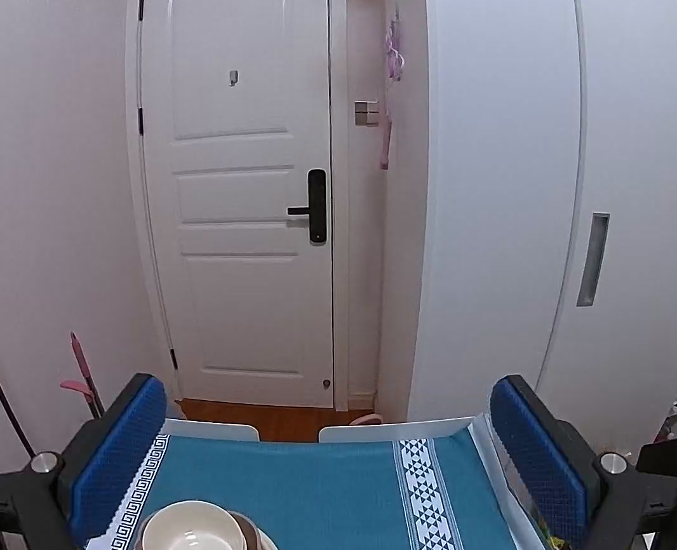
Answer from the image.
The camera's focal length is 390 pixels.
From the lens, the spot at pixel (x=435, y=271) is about seventy-four centimetres away.
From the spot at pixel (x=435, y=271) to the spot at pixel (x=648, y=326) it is sixty-two centimetres.
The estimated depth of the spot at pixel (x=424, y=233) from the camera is seventy-three centimetres.
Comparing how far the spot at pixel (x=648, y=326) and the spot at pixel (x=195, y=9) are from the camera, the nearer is the spot at pixel (x=648, y=326).
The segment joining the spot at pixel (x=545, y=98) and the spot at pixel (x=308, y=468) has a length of seventy-eight centimetres.
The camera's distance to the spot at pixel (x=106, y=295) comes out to one hundred twenty-four centimetres.
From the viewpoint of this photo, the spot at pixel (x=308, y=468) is fifty-six centimetres away.
